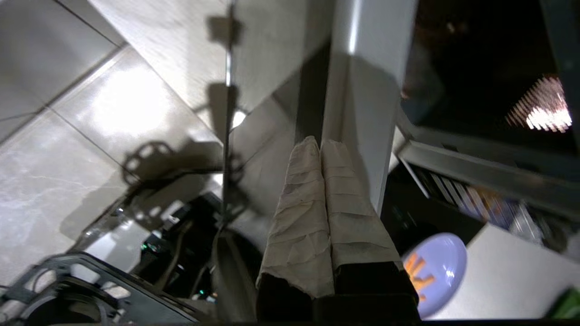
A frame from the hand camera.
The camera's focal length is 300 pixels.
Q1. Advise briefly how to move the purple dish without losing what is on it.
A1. Keep it level and lift gently.

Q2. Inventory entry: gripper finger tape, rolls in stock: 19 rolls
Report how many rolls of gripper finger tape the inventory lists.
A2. 19 rolls

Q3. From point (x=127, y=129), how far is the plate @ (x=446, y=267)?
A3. 106.2 centimetres

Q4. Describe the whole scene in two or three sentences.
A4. A gripper with two fingers wrapped in pale tape reaches in from the bottom edge, beside a grey appliance with a dark, reflective front. On the right, a purple dish holding orange pieces rests on a pale surface. On the left are a shiny tiled floor and some dark equipment with cables, seen at a tilted angle.

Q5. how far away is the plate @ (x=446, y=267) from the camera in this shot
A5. 63.5 centimetres

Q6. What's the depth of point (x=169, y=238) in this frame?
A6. 103.7 centimetres

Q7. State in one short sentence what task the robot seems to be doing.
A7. The robot seems to be reaching toward a grey appliance with a dark front, perhaps to open or close it.

